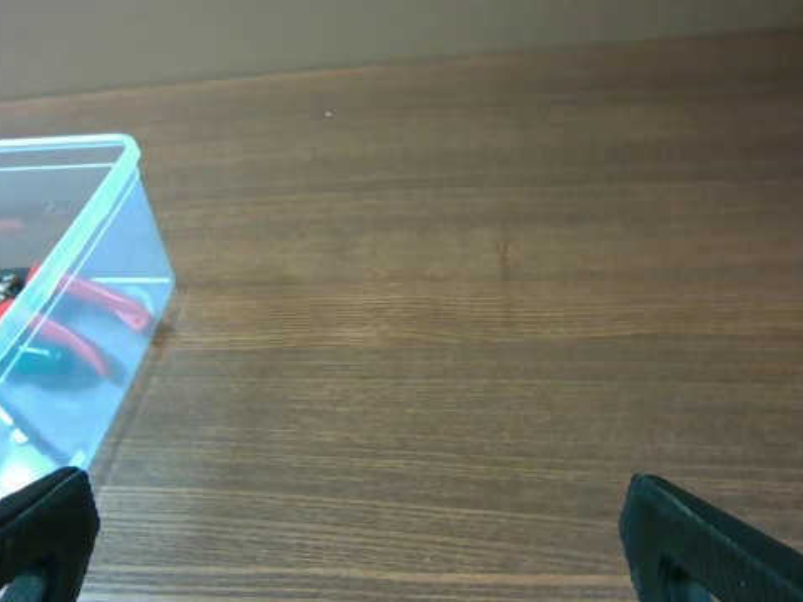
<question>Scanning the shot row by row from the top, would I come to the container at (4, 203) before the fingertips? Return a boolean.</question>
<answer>True</answer>
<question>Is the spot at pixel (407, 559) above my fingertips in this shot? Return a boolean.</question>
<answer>False</answer>
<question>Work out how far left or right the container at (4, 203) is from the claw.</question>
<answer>Left: 9.1 inches</answer>
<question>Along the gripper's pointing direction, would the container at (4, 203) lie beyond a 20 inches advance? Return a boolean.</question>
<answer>False</answer>
